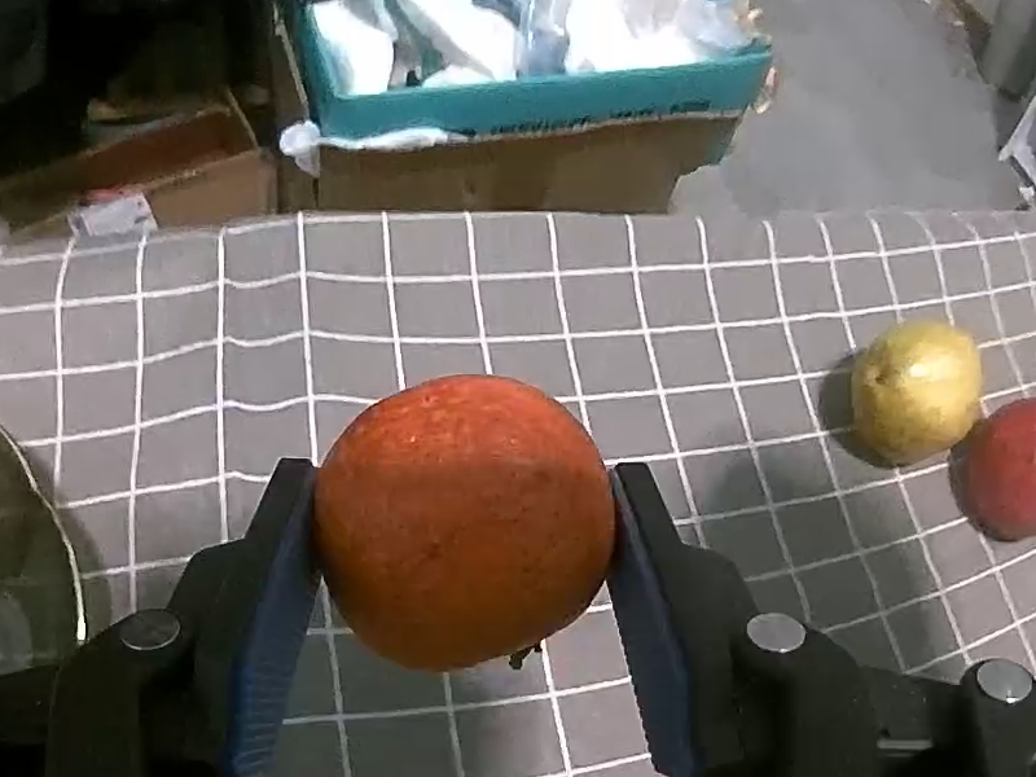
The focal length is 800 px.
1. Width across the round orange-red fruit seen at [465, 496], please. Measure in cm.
Approx. 4.0 cm.
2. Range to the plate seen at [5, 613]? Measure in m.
Approx. 0.263 m.
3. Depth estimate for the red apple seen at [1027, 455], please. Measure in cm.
Approx. 30.0 cm.
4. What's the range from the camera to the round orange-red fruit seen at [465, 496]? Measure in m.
Approx. 0.095 m.
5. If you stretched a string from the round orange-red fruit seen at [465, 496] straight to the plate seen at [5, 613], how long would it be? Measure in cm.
Approx. 27.1 cm.
